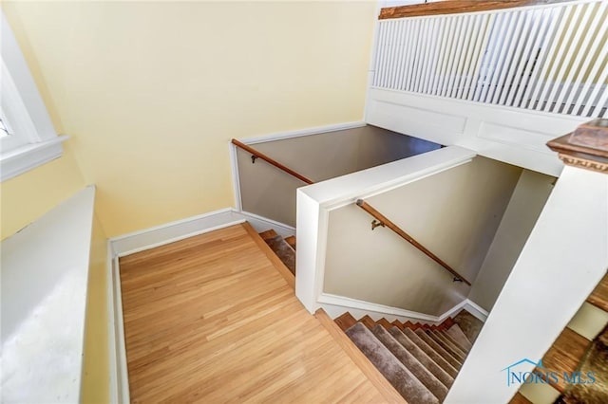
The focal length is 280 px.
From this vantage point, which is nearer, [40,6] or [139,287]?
[40,6]

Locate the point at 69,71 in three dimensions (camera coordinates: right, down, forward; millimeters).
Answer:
(-1344, -750, 1585)

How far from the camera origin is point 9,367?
74 cm

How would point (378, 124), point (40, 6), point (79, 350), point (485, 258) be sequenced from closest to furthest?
point (79, 350)
point (40, 6)
point (378, 124)
point (485, 258)

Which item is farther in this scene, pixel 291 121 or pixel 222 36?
pixel 291 121

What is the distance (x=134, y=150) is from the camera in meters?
1.94

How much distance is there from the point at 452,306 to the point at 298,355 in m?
2.91

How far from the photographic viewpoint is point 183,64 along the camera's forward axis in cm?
187

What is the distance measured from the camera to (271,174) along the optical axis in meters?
2.62

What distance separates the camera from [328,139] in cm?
289

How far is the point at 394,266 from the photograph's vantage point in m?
2.28

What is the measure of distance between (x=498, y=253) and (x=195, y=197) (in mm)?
3511

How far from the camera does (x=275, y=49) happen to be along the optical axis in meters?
2.15

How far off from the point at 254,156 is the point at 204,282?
110cm

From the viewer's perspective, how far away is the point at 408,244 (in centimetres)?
227

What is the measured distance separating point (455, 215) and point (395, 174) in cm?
116

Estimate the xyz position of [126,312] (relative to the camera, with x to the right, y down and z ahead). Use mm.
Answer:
(-1137, 710, 1772)

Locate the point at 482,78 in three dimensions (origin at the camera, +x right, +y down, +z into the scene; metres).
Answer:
(1.34, -0.93, 2.07)

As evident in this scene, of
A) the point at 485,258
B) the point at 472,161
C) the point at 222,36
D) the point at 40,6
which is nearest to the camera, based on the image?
the point at 40,6

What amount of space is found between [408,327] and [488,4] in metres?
2.73

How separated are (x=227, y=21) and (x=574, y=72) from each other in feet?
7.32

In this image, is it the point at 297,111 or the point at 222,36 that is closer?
the point at 222,36

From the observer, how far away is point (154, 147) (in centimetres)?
200
